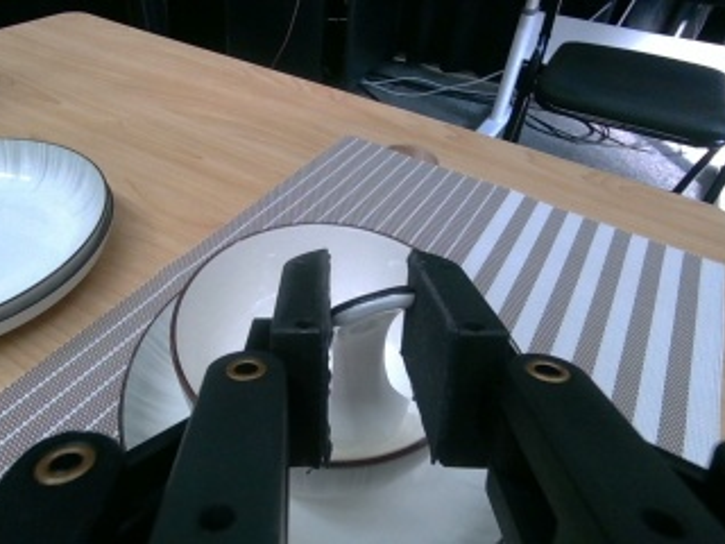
Prompt: How far away does the bowl @ [225, 282] sit from the point where this was shot (mm)? A rough figure will do.
Response: 199 mm

Prompt: Looking at this photo, is the surface at [549, 173] farther from the camera than the surface at [128, 60]?
Response: no

Prompt: Between the bowl @ [225, 282] and the surface at [506, 148], what's the distance (mm)? A rough figure will do.
Response: 335 mm

Prompt: Estimate the distance between the camera and the surface at [152, 177]. Use mm. A rough figure will do.
Response: 368 mm

Prompt: Need the farther of the surface at [236, 316] and the surface at [483, 55] from the camera.
Response: the surface at [483, 55]

